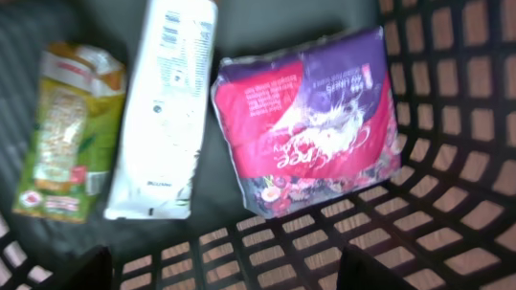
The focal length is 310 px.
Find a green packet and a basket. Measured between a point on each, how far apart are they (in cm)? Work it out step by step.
Green packet: pixel (68, 160), depth: about 23.0 cm
Basket: pixel (225, 266), depth: about 24.0 cm
Difference in the image plane: about 14.3 cm
Depth difference = 24.0 - 23.0 = 1.0 cm
Distance = sqrt(difference in the image plane^2 + depth difference^2) = sqrt(14.3^2 + 1.0^2) = 14.3 cm
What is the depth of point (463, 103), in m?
0.216
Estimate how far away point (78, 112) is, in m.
0.224
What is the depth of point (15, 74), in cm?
24.7
